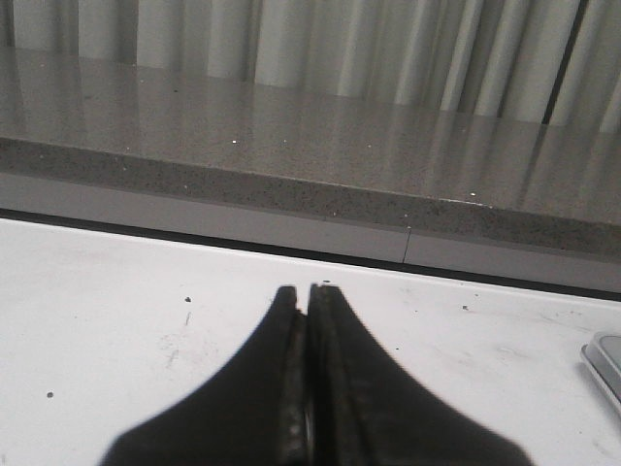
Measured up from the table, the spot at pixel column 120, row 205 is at 3.3 centimetres.
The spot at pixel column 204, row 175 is 8.4 centimetres above the table.
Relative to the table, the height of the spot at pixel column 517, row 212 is 9.4 centimetres.
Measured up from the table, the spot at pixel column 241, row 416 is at 20.8 centimetres.
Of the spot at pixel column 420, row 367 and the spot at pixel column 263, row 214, the spot at pixel column 420, row 367 is lower.
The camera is 25.9 centimetres above the table.
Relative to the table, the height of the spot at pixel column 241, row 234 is 1.7 centimetres.
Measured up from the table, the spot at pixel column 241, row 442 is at 21.0 centimetres.
